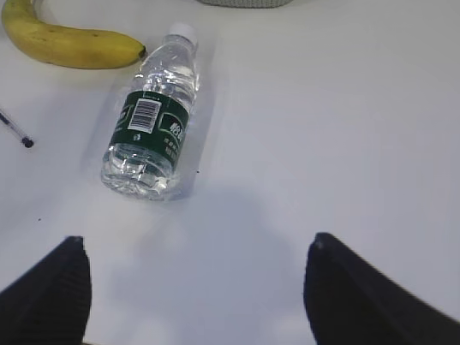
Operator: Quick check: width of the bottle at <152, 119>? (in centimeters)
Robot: 5.8
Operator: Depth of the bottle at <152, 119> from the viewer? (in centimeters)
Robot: 35.6
